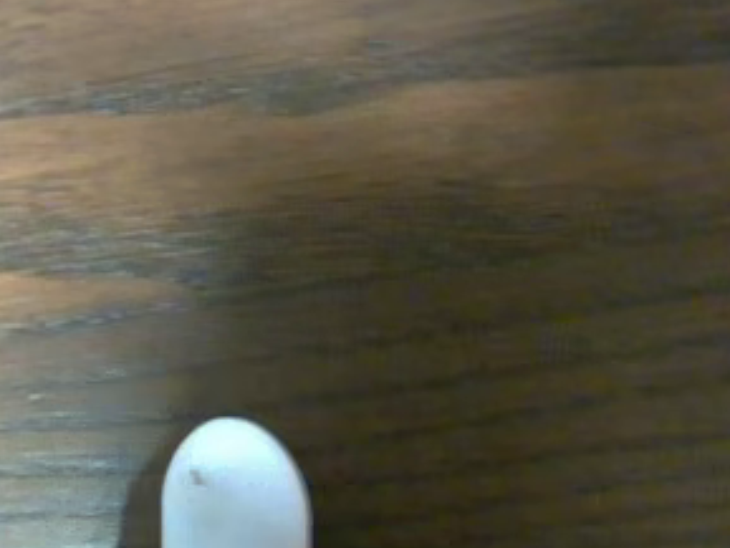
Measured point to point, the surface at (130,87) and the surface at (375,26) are 30 mm apart.
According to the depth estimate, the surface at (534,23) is 98 mm from the camera.
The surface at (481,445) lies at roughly 95 mm from the camera.
